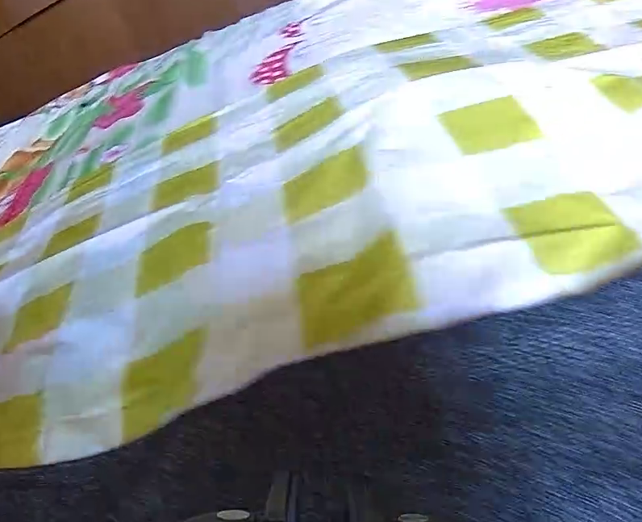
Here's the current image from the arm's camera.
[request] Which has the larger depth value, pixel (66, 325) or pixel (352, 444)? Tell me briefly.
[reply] Pixel (66, 325) is deeper.
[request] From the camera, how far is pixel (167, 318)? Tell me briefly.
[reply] It's about 33.0cm away.
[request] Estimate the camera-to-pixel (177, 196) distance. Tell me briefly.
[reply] The camera is 46.3cm from pixel (177, 196).
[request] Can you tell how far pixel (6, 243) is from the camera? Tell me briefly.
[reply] Estimated at 55.6cm.
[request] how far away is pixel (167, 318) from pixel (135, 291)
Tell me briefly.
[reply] About 5.2cm, straight-line.
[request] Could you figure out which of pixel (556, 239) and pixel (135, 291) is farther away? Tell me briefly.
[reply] pixel (135, 291)
